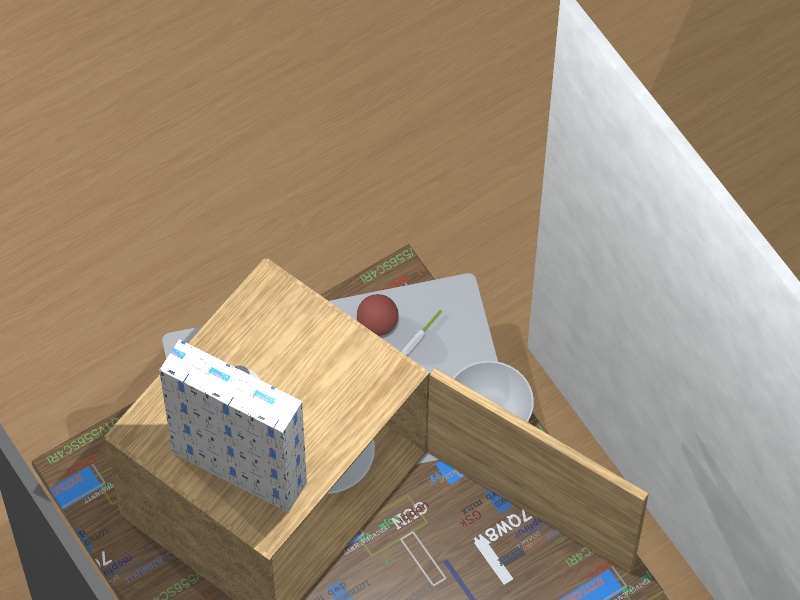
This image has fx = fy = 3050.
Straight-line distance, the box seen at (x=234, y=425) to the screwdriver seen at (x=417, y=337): 2ft.
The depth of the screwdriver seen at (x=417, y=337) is 16ft.
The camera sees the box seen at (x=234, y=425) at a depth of 14ft.
